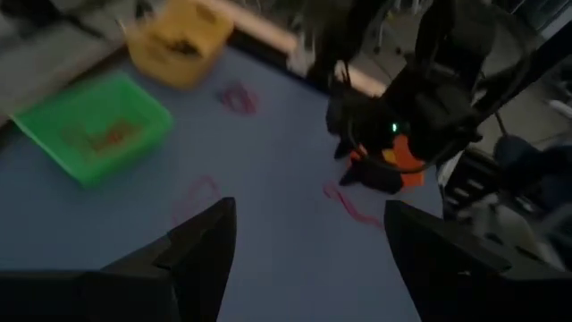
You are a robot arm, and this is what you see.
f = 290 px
**Guess how far point (365, 189) is from the lens. Report lengths in inches.**
It's roughly 23.0 in from the lens.

**depth from camera for point (520, 117)
Report lengths in inches.**
The camera is 133.3 in from point (520, 117).

**Farther one, point (459, 47) or point (450, 244)?**
Point (459, 47) is further.

**Let me know the depth of point (396, 283). Report lengths in inches.**
It's about 19.0 in away.

**Determine the distance from point (455, 135) to point (520, 117). Report lengths in inches.**
158.9 in or so.

**Estimate the camera's range to point (389, 27). Report lengths in inches.**
The camera is 140.3 in from point (389, 27).

**Estimate how far from the lens point (455, 135) is. Report lengths in inches.**
Depth: 12.4 in.

